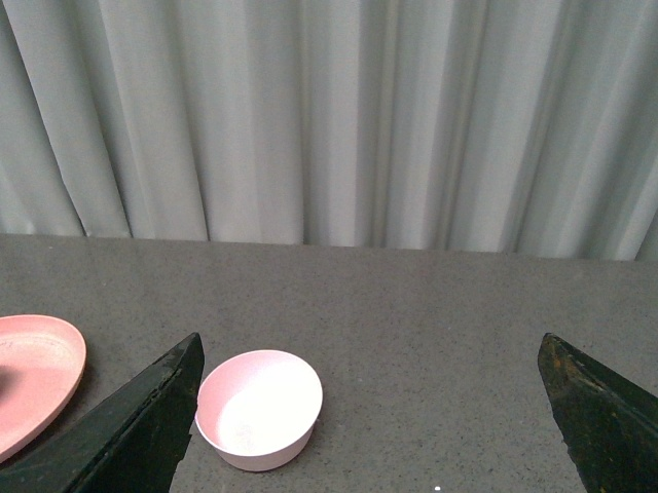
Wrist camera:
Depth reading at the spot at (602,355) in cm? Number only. 50.9
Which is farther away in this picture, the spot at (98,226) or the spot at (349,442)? spot at (98,226)
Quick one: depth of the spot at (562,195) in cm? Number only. 69.0
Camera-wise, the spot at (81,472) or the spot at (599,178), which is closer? spot at (81,472)
